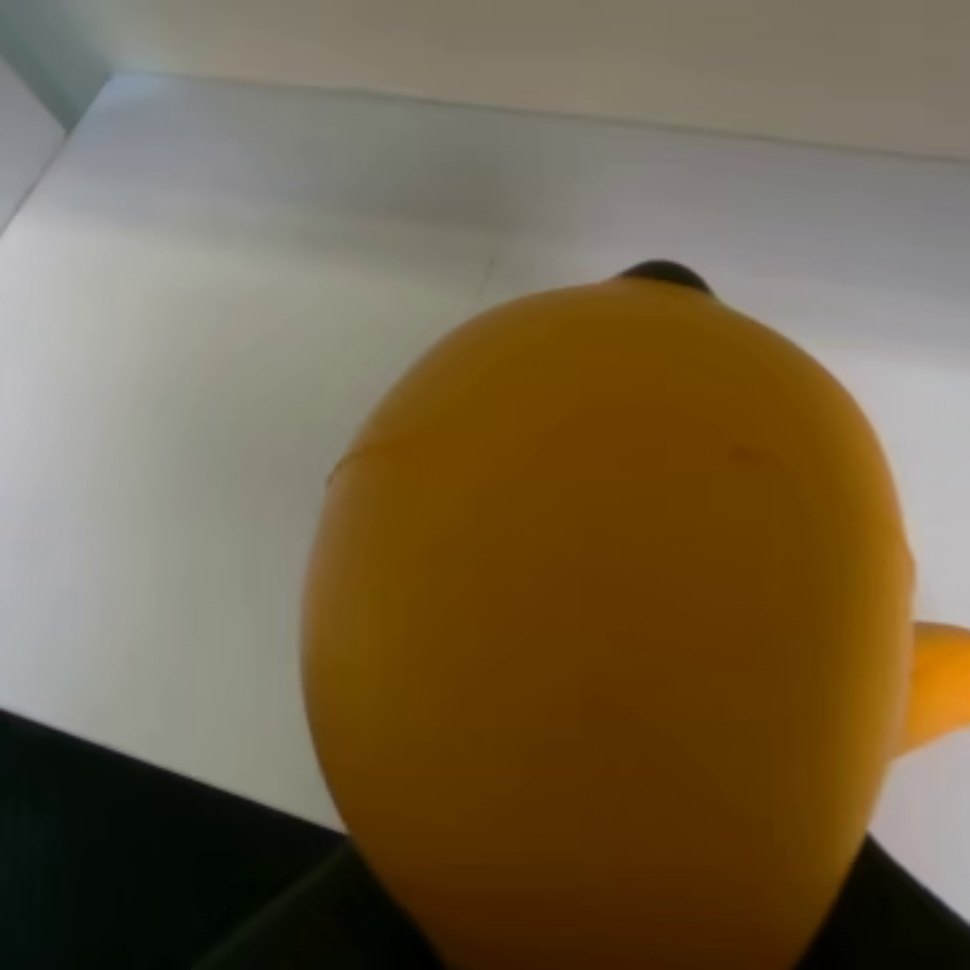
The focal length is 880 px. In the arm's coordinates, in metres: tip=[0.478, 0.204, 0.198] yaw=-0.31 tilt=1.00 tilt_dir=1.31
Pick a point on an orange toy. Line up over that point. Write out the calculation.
Orange toy: pixel (607, 648)
Spot straight below the gripper: (562, 810)
Offset right in the picture ≈ 0.007 m
Offset up in the picture ≈ 0.007 m
Picture right, in the arm's axes = (cos(yaw), sin(yaw)) = (cos(-0.31), sin(-0.31)) = (0.952, -0.305)
Picture up, in the arm's axes = (-sin(yaw), cos(yaw)) = (0.305, 0.952)
Move = offset right * picture right + offset up * picture up = 0.007 * (0.952, -0.305) + 0.007 * (0.305, 0.952) = (0.009, 0.005) m
Target = tip + move = (0.478, 0.204) + (0.009, 0.005) = (0.487, 0.209) m
Length of the move = sqrt(0.009^2 + 0.005^2) = 0.010 m
Lined up before the move (within 0.02 m)? 0.010 < 0.02, so yes
